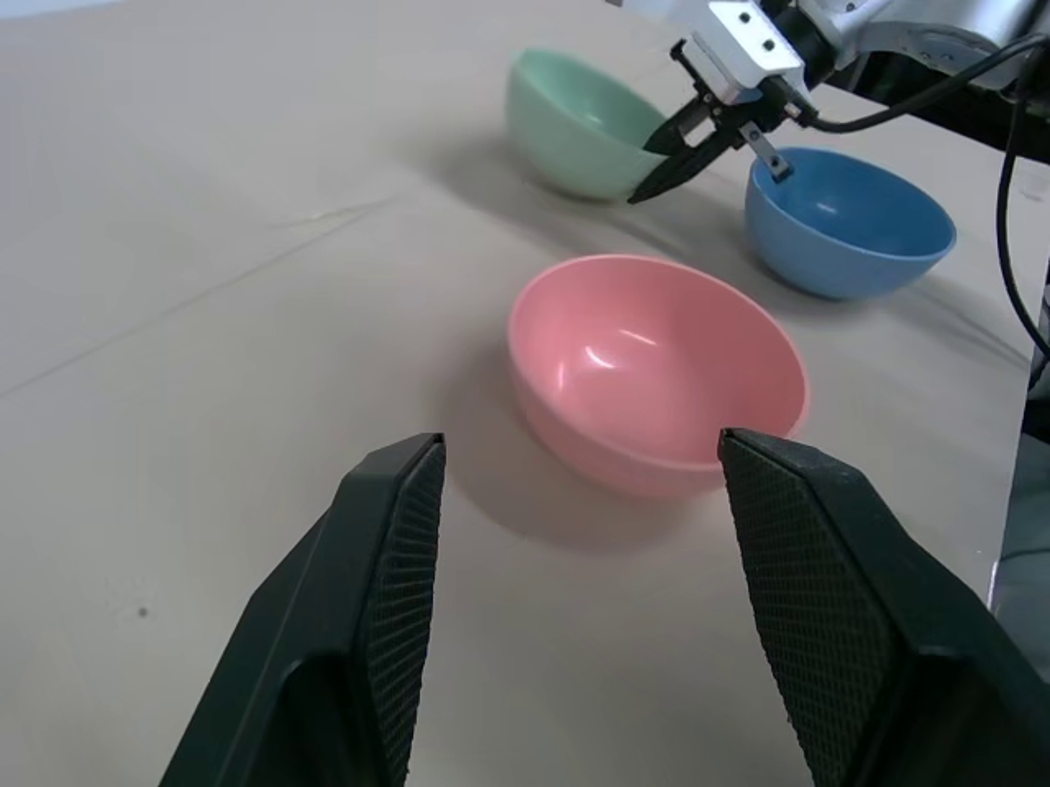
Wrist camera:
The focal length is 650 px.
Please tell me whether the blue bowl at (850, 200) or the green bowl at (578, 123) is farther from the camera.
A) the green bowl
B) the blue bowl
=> B
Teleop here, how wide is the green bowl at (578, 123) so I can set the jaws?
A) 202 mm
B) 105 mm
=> B
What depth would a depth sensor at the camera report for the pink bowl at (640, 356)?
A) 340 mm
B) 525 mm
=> A
